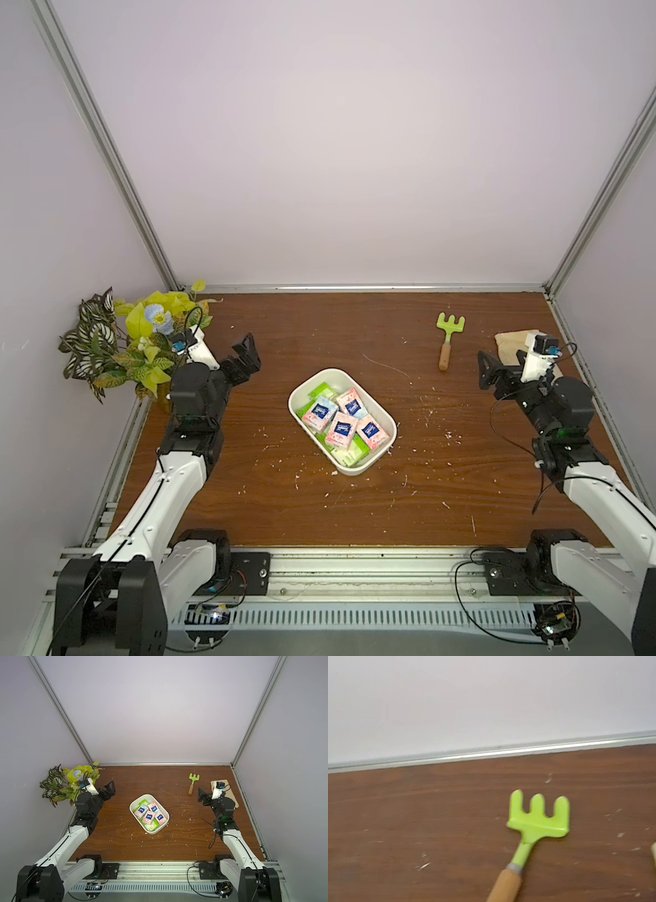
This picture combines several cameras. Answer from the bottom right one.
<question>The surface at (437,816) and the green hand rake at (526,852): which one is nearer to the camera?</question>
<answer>the green hand rake at (526,852)</answer>
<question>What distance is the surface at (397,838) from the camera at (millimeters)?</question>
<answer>around 459 mm</answer>
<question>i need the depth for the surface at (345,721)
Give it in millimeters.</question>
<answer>around 556 mm</answer>
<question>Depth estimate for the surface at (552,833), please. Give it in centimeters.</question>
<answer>around 39.5 cm</answer>
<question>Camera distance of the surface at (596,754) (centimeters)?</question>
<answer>around 50.9 cm</answer>
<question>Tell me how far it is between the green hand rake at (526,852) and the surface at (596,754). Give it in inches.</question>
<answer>around 8.0 in</answer>
